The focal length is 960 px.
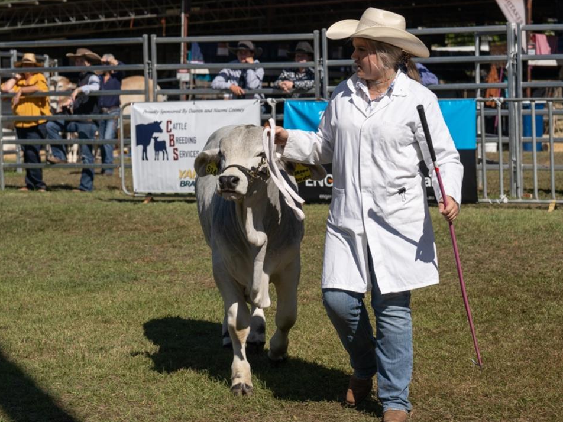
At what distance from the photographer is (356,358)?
5412 millimetres

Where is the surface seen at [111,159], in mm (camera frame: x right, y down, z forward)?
(-2858, -870, 16070)

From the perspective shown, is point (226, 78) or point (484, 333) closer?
point (484, 333)

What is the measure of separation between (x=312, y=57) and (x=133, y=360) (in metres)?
11.5

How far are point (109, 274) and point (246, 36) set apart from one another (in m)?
5.87

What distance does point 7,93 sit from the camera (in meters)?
16.1

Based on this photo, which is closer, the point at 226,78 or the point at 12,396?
the point at 12,396

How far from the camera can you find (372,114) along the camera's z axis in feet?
16.5

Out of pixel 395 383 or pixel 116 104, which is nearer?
pixel 395 383

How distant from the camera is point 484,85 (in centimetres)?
1313

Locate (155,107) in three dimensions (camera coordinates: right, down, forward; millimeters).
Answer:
(-1817, -1485, 13771)

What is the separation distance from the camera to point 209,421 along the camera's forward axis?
17.6 feet

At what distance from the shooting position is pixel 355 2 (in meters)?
26.9

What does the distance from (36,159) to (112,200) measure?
2.32m

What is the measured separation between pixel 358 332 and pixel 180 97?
15.9 metres

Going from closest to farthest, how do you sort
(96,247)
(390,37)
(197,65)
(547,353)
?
(390,37) → (547,353) → (96,247) → (197,65)

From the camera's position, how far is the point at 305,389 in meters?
5.89

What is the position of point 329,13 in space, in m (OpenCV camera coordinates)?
(1.46, -6.01, 29.19)

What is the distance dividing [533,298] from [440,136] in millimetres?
3274

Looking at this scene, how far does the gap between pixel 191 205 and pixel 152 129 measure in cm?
137

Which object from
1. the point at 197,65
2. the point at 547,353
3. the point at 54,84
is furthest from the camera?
the point at 54,84

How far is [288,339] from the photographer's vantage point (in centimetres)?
669

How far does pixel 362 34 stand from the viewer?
499 cm
